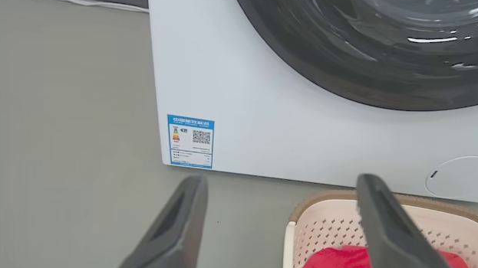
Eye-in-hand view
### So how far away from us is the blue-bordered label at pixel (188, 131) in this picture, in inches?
26.1 in

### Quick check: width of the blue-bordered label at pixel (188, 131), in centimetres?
8.1 cm

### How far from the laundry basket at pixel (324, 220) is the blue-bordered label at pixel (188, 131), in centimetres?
29.0 cm

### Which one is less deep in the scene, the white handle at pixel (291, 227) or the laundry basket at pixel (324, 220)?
the white handle

